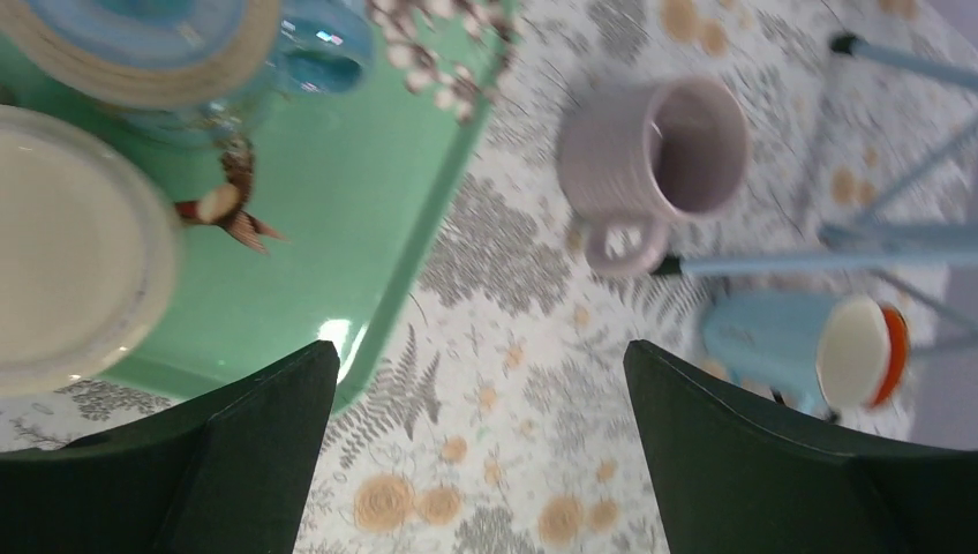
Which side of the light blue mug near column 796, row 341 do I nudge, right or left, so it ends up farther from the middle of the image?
left
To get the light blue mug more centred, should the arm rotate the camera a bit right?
yes
